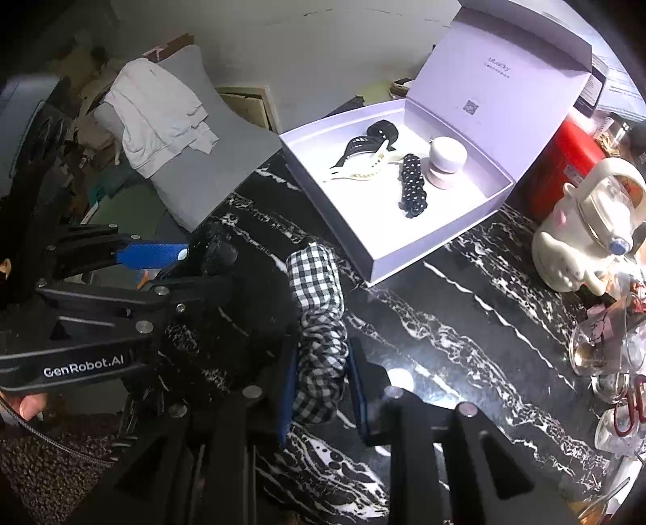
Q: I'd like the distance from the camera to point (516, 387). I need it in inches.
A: 7.5 in
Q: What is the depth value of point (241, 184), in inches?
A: 13.6 in
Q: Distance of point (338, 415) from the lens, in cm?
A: 21.2 cm
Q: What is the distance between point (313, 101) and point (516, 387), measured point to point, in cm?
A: 85.7 cm
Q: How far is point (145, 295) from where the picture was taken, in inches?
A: 3.4 in
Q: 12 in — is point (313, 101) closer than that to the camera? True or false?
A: false
